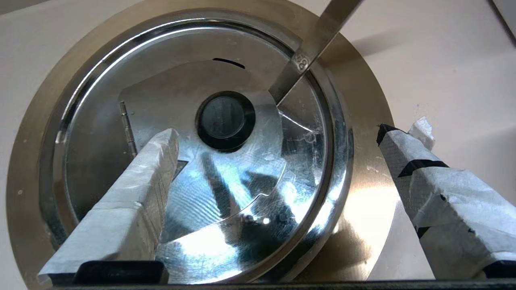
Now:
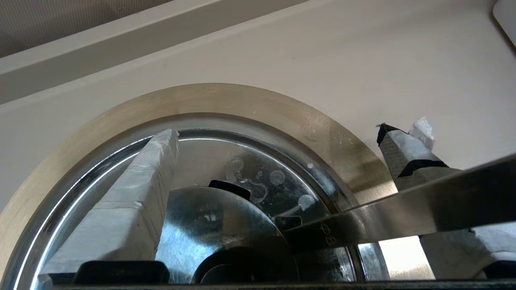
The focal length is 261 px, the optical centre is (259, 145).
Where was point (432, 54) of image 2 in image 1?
out of view
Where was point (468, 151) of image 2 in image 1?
[422, 42]
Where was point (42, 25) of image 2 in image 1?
out of view
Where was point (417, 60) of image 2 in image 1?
out of view
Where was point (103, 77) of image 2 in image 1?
out of view
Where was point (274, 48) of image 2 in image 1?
out of view
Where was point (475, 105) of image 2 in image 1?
[430, 11]
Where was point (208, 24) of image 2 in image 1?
out of view
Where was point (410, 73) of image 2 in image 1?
out of view
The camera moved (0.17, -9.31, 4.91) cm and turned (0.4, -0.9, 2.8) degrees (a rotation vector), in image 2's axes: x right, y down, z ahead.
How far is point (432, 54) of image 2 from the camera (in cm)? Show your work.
In image 1: out of view, so can't triangulate
Depth ≈ 18.3 cm
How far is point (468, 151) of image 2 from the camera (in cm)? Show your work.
In image 1: (422, 42)
Lens distortion: small
Corrected for the turn = (422, 42) rotated by (-0.4, 0.9, -2.8) degrees = (422, 35)
Disparity in y = 35 - 151 = -116 px
Pixels from centre = 35 - 145 = -110 px
Depth = (focal length · move down - pixels from centre · move ahead) / disparity = (261 · (-9.31) - (-110) · 4.91) / (-116) = (-2429.91 - (-540.1)) / (-116) = -1889.81 / (-116) = 16.3 cm
